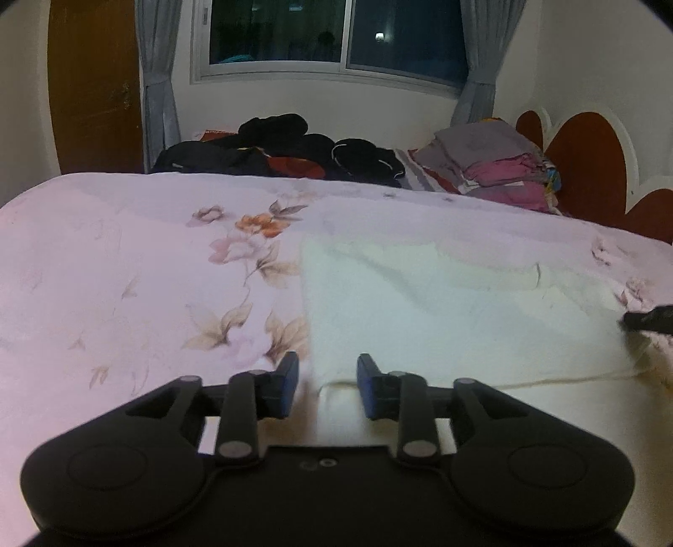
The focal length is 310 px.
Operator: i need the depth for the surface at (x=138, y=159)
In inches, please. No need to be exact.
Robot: I'd estimate 66in.
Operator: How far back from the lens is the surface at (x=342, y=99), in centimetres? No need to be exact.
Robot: 161cm.
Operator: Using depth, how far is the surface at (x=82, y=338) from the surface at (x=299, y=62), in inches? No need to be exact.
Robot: My estimate is 73in.
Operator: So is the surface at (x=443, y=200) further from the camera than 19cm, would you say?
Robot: Yes.
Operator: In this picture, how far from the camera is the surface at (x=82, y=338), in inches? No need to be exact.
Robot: It's about 8in away.
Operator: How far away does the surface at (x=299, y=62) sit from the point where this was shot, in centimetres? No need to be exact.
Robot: 149cm.
